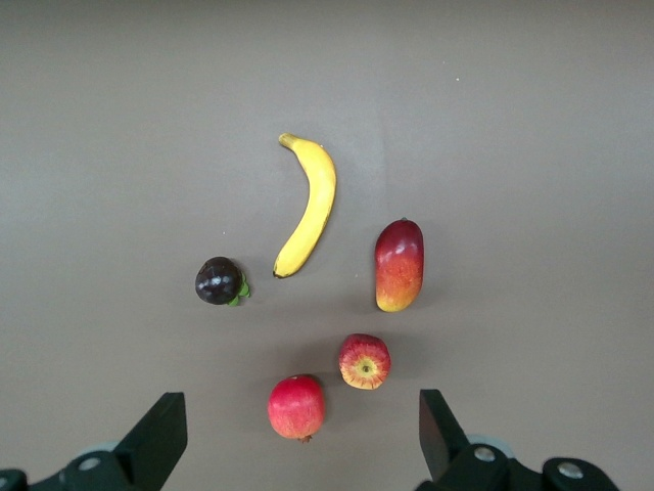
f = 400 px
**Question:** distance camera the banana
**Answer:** Around 50.9 cm.

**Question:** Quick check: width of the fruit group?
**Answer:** Around 7.6 cm.

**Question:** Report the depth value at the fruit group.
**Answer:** Around 50.4 cm.

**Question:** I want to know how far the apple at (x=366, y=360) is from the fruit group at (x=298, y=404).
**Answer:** Around 10.3 cm.

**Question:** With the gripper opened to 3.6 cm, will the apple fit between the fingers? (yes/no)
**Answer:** No.

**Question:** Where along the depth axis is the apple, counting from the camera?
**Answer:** Around 49.9 cm.

